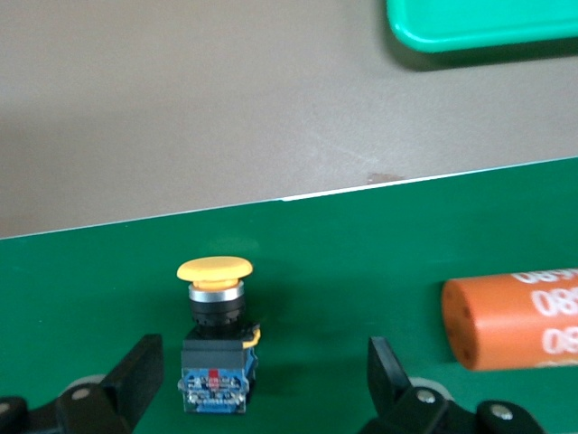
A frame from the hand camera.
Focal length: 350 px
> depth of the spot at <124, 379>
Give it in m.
Approximately 0.116 meters.
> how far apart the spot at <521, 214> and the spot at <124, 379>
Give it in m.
Approximately 0.205 meters.
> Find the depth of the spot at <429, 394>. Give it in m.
Approximately 0.103 meters.
